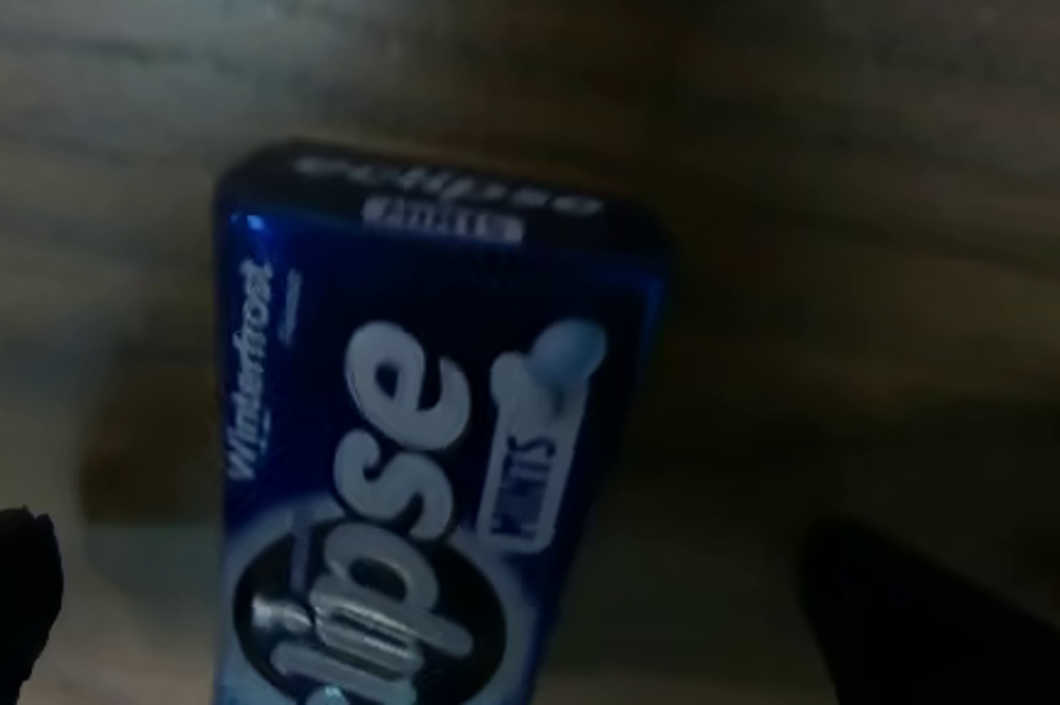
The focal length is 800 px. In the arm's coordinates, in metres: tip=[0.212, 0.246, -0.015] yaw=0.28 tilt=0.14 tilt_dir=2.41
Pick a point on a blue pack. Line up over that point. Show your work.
Blue pack: at (405, 434)
Spot straight below the gripper: (441, 518)
Gap right in the picture: about -0.002 m
Gap up in the picture: about 0.022 m
Picture right, in the arm's axes = (cos(yaw), sin(yaw)) = (cos(0.28), sin(0.28)) = (0.961, 0.276)
Picture up, in the arm's axes = (-sin(yaw), cos(yaw)) = (-0.276, 0.961)
Move = gap right * picture right + gap up * picture up = -0.002 * (0.961, 0.276) + 0.022 * (-0.276, 0.961) = (-0.008, 0.021) m
New position = tip + move = (0.212, 0.246) + (-0.008, 0.021) = (0.204, 0.267) m
Length of the move = sqrt((-0.008)^2 + 0.021^2) = 0.022 m
Lined up before moving (within 0.02 m)? 0.022 >= 0.02, so no
